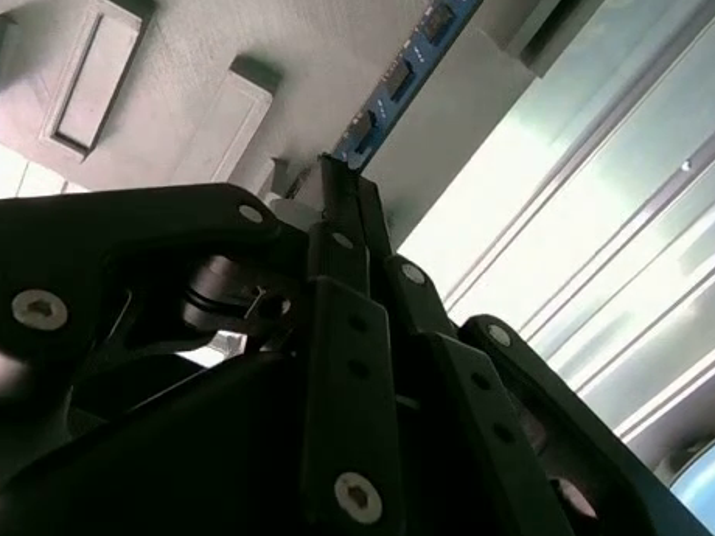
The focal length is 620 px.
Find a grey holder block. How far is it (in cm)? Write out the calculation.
Position in the image: (118, 14)
Edges: (71, 59), (123, 81)
Apparent span = sqrt((123 - 71)^2 + (81 - 59)^2) = 56 px
Physical span ≈ 1.8 cm
Depth = focal length * physical span / apparent span = 620 * 1.8 / 56 = 19.9 cm
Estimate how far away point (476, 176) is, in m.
0.229
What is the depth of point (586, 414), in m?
0.113
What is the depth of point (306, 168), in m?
0.225
